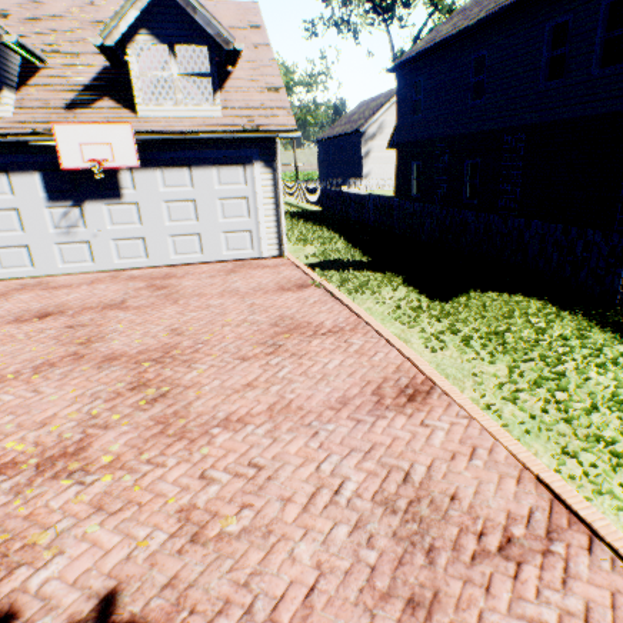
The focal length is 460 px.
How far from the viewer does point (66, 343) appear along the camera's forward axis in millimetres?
8147

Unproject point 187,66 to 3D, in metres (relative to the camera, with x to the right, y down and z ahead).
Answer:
(-4.61, -9.25, 18.54)

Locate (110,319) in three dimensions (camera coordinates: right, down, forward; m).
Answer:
(-3.91, 0.19, 9.32)

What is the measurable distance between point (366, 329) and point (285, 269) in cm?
527

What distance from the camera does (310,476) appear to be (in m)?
4.47

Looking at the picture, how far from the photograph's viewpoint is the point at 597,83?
11.7 metres

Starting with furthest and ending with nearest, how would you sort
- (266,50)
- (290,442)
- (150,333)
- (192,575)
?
1. (266,50)
2. (150,333)
3. (290,442)
4. (192,575)

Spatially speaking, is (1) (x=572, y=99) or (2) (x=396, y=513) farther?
(1) (x=572, y=99)

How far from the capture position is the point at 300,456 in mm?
4769

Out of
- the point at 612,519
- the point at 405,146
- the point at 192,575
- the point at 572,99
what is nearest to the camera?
the point at 192,575

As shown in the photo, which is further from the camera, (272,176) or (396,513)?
(272,176)

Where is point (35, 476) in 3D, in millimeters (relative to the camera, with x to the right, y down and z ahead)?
(-2778, 1686, 4724)

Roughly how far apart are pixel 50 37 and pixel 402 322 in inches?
529

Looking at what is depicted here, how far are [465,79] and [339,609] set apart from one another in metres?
18.9

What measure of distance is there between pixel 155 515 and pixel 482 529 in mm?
2908

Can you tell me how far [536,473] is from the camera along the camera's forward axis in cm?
424

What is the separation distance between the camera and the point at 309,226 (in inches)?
755

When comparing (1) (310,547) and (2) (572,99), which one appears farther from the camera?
(2) (572,99)

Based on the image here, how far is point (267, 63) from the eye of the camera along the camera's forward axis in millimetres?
14853

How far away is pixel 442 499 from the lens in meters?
4.09

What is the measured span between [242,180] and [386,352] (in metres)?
8.31

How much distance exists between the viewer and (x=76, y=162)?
1204cm

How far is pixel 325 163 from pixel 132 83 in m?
53.8
